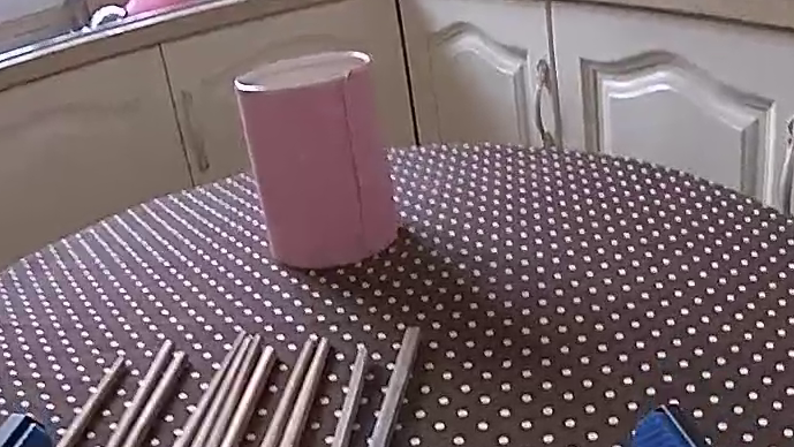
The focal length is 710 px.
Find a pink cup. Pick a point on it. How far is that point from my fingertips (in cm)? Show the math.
Where the fingertips would meet: at (351, 409), depth ≈ 12.9 cm
Pink cup: at (311, 110), depth ≈ 38.7 cm
Ahead = object depth − fingertip depth = 38.7 − 12.9 = 25.8 cm
Right of the fingertips ≈ -2.0 cm
Down from the fingertips ≈ -9.3 cm
Straight-line distance = √(ahead² + right² + down²) = √(25.8² + (-2.0)² + (-9.3)²) = 27.5 cm
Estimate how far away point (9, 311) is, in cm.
43.4
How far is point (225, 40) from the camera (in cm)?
114.6
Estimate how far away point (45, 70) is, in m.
1.026
